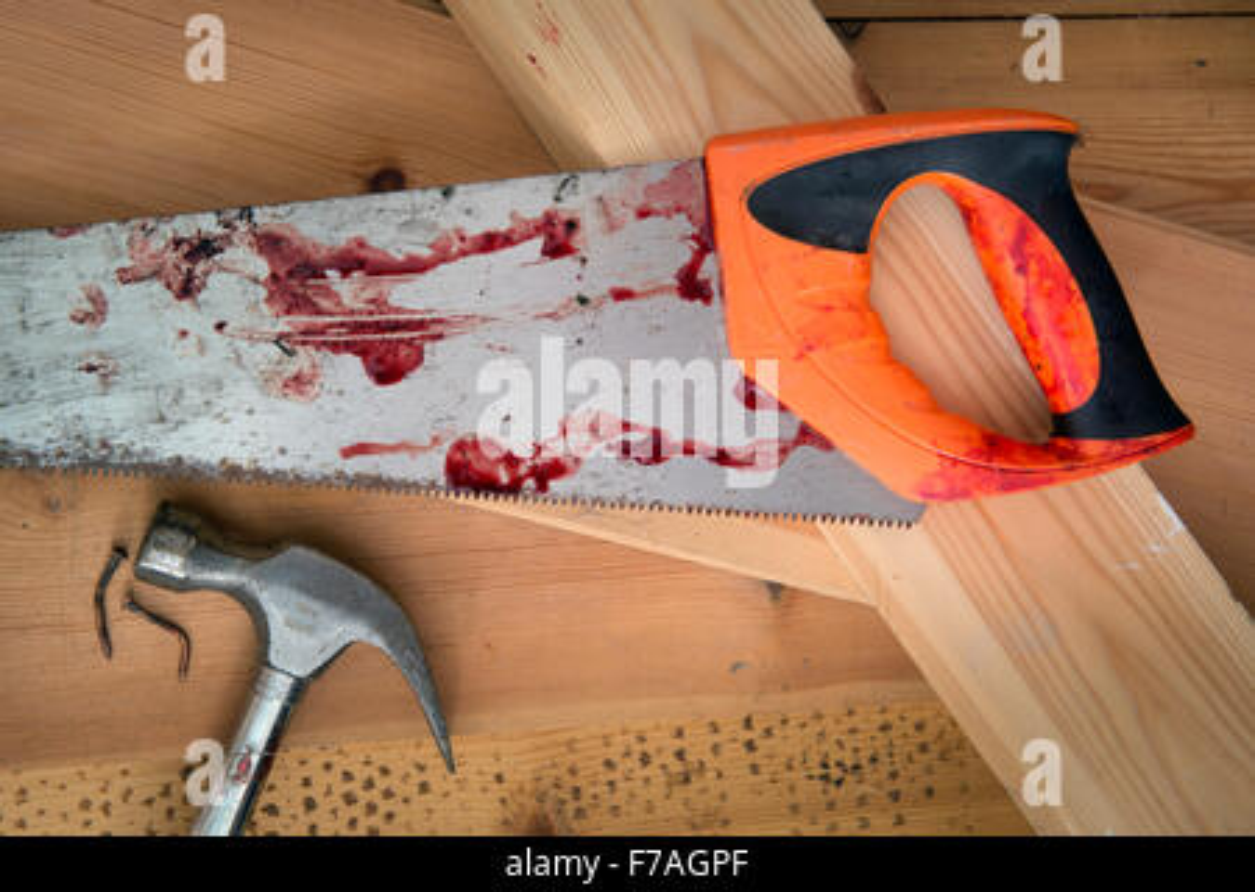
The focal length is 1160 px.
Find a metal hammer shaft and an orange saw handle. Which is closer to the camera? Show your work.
Metal hammer shaft: at (252, 754), depth ≈ 42.0 cm
Orange saw handle: at (846, 341), depth ≈ 35.5 cm
Comparison: 35.5 < 42.0
Closer to the camera: orange saw handle
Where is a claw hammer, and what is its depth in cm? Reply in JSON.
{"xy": [288, 639], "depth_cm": 41.4}
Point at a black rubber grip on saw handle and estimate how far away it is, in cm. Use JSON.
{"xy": [1033, 199], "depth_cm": 34.4}
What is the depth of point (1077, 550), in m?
0.389
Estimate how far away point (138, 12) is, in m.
0.429
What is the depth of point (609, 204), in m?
0.377
